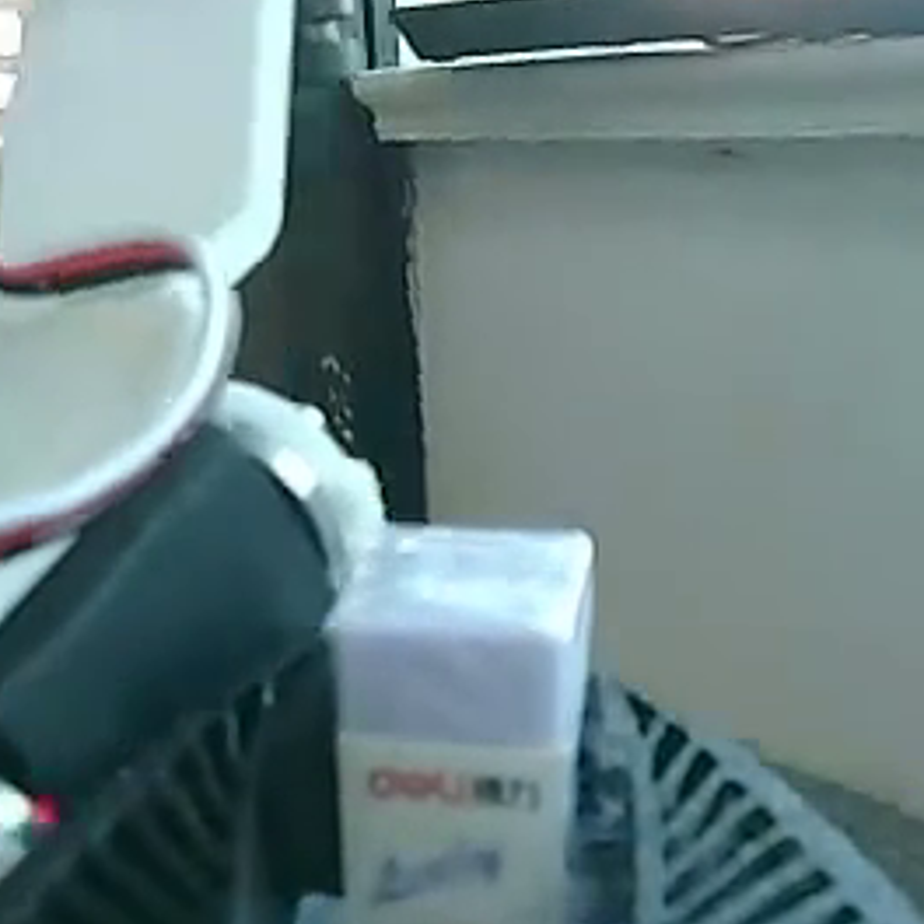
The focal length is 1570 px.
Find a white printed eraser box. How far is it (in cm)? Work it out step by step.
Location: (463, 628)
Opposite edges: (348, 879), (571, 889)
Size in pixels = √((571 - 348)² + (889 - 879)²) = 223 px
Actual size ≈ 1.6 cm
Depth = focal length × actual size / size in pixels = 1570 × 1.6 / 223 = 11.3 cm
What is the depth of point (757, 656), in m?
0.615
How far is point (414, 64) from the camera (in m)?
0.681
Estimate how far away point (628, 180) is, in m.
0.613
